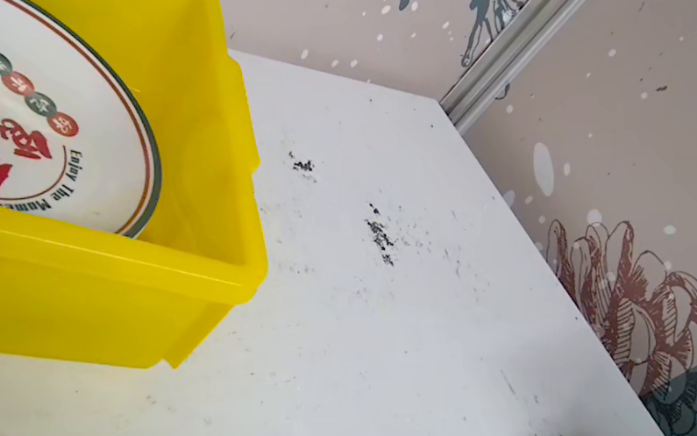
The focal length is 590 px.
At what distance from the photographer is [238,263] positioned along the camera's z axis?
0.859ft

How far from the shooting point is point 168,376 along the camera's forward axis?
0.31 meters

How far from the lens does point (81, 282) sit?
23.1cm

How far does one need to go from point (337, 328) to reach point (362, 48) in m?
0.39

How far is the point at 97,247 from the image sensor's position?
0.22 m

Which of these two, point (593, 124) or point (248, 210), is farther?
point (593, 124)

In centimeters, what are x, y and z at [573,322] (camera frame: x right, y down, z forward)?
(24.7, 11.0, 67.3)

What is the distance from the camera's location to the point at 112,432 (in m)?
0.28

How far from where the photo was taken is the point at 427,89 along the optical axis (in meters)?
0.84

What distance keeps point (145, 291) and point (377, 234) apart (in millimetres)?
312

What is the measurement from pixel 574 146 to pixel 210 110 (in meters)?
0.57

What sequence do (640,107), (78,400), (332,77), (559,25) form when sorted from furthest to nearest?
1. (559,25)
2. (640,107)
3. (332,77)
4. (78,400)

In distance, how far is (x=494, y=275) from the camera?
24.54 inches

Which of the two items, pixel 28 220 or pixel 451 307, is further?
pixel 451 307

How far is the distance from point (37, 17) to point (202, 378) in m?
0.23

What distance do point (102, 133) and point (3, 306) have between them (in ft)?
0.48

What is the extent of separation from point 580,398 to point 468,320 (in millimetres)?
142

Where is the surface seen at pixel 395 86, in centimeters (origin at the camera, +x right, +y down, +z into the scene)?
(5.8, -15.9, 79.4)

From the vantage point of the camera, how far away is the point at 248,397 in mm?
340

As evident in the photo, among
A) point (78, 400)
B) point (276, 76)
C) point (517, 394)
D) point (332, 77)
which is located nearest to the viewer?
point (78, 400)

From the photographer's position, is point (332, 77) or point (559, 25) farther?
point (559, 25)

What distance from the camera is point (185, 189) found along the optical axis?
1.071 ft

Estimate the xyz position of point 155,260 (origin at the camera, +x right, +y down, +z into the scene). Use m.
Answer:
(-0.077, 0.016, 0.228)
